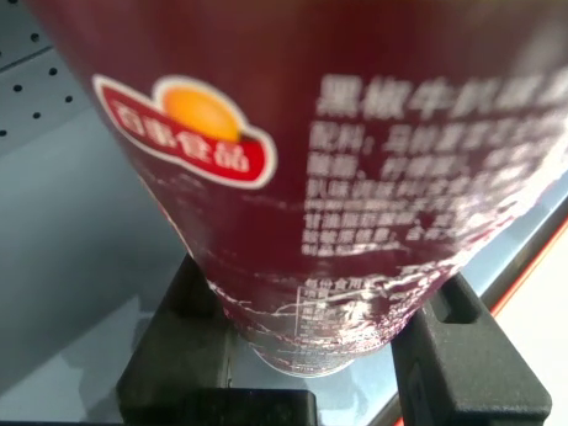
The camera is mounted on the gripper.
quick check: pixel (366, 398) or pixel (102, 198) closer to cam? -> pixel (366, 398)
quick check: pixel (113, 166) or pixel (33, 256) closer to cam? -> pixel (33, 256)
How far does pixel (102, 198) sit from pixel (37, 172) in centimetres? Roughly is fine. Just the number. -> 5
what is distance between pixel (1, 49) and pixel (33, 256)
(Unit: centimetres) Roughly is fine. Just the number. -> 13
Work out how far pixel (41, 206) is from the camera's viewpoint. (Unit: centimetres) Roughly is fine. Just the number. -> 25
